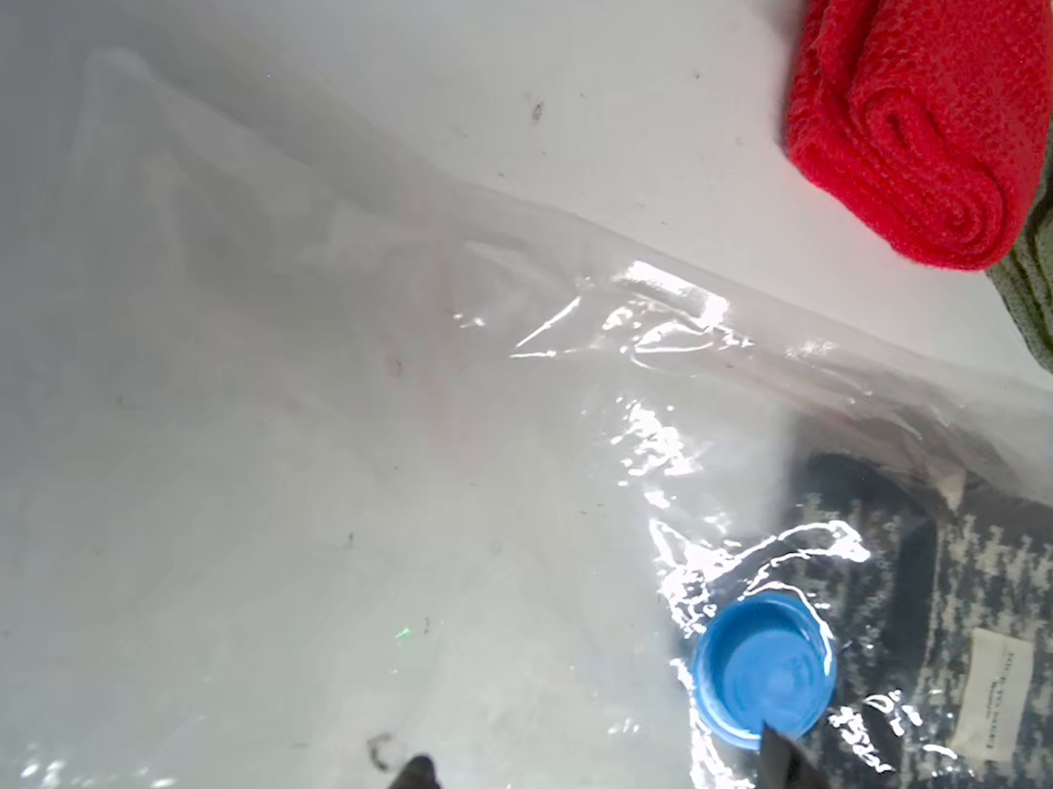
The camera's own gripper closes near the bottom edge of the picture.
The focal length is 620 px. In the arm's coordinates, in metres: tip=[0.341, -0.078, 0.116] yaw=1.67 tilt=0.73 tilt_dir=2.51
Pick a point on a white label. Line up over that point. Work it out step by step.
White label: pixel (993, 706)
Spot straight below the gripper: (427, 626)
Offset right in the image ≈ 0.223 m
Offset up in the image ≈ -0.050 m
Image right, in the arm's axes = (cos(yaw), sin(yaw)) = (cos(1.67), sin(1.67)) = (-0.099, 0.995)
Image up, in the arm's axes = (-sin(yaw), cos(yaw)) = (-0.995, -0.099)
Move = offset right × image right + offset up × image up = 0.223 × (-0.099, 0.995) + (-0.050) × (-0.995, -0.099) = (0.028, 0.227) m
New position = tip + move = (0.341, -0.078) + (0.028, 0.227) = (0.369, 0.149) m
Length of the move = √(0.028² + 0.227²) = 0.229 m
Lined up before the move (within 0.02 m)? 0.229 ≥ 0.02, so no
